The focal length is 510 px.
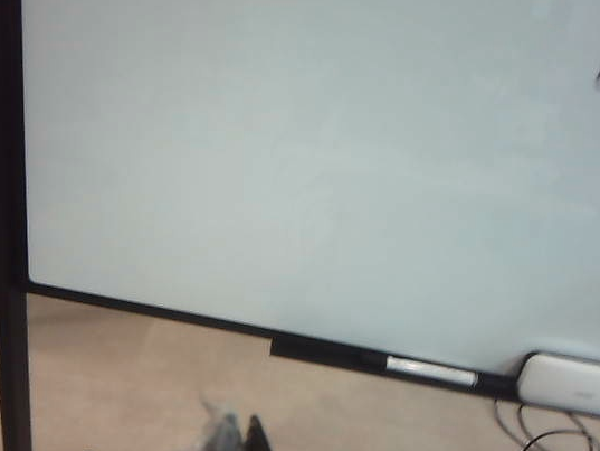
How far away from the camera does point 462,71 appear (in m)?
0.483

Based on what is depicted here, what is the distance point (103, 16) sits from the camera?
0.475 m

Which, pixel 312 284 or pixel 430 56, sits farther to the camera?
pixel 312 284

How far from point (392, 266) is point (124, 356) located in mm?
1174

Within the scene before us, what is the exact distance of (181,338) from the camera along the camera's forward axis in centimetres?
162.0

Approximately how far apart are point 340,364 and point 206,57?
370 mm

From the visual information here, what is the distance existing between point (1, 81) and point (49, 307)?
1323 mm

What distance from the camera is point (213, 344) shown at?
1628 mm

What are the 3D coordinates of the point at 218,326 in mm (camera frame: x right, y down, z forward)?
(-99, 122, 611)

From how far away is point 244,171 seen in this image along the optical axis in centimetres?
53.1

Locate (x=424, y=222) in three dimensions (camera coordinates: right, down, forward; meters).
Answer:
(0.133, -0.004, 0.547)

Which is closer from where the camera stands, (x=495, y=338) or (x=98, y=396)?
(x=495, y=338)

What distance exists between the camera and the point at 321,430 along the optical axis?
1.387m

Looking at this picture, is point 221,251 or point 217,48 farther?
point 221,251

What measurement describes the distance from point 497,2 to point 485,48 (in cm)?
3.9

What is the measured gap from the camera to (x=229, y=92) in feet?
1.636

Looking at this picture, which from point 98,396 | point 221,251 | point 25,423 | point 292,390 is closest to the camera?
point 221,251

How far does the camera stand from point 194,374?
149.0 cm

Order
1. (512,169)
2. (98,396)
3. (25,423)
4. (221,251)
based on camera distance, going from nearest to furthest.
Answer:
(512,169) < (221,251) < (25,423) < (98,396)

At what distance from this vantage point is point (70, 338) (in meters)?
1.524

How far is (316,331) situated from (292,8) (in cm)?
35.7

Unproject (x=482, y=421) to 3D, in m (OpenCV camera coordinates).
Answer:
(0.546, 0.588, 1.537)

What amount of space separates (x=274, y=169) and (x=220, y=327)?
21.1 cm
